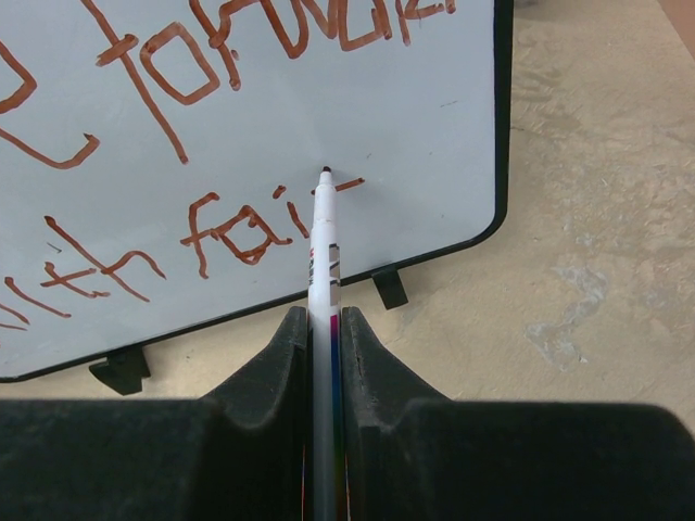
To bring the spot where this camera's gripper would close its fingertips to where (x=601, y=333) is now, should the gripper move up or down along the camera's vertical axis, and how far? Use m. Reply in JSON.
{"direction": "down", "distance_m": 0.023}

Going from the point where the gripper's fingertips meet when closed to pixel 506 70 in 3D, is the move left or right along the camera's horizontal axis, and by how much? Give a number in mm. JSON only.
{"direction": "right", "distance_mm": 62}

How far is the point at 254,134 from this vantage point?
16.9 cm

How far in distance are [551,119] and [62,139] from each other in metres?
0.24

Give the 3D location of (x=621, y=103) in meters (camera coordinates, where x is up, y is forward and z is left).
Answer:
(0.088, 0.268, -0.153)

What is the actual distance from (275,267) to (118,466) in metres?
0.20

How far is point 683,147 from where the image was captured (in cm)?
26.5

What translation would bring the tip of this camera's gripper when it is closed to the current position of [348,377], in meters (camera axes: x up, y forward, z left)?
(-0.005, -0.060, -0.007)

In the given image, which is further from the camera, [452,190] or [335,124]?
[452,190]

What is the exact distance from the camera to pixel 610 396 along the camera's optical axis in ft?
0.86

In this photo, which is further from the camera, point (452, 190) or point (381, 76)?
point (452, 190)

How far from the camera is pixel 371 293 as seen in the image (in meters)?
0.27

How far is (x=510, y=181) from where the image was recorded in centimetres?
27.0

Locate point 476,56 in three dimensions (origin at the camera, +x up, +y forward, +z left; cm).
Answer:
(6.9, 16.1, -4.3)

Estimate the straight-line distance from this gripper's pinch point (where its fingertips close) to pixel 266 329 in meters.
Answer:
0.14

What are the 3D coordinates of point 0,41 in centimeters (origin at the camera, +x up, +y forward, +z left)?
(6.2, 12.9, 9.8)

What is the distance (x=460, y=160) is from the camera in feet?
0.64

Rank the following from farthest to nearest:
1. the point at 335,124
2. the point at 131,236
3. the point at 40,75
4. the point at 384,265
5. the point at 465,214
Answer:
the point at 384,265
the point at 465,214
the point at 131,236
the point at 335,124
the point at 40,75

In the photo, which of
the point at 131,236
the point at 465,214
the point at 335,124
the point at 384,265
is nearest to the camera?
the point at 335,124

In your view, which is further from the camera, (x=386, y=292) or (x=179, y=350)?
(x=179, y=350)

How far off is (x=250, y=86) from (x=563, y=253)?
0.645 ft

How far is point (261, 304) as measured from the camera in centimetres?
25.1

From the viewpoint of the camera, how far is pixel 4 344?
23.7 centimetres

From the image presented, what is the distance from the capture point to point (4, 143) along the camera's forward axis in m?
0.15

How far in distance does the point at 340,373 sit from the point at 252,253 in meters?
0.14

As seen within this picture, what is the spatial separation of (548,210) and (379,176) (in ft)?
0.41

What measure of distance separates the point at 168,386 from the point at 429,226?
181 mm
